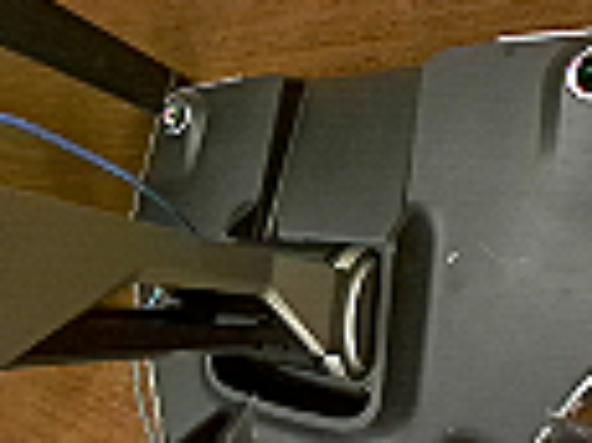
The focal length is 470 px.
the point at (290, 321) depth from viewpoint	37 cm
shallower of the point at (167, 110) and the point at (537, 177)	The point at (537, 177)
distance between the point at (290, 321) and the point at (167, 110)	45 cm
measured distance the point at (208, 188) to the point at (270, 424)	31 cm
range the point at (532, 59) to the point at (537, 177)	12 cm
